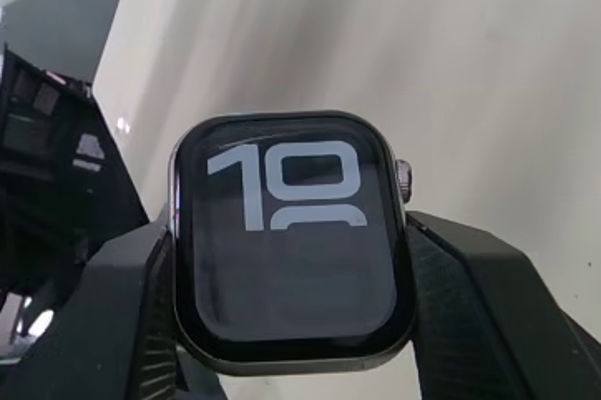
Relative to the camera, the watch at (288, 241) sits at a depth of 9.5 centimeters.
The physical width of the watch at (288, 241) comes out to 3.4 centimeters.
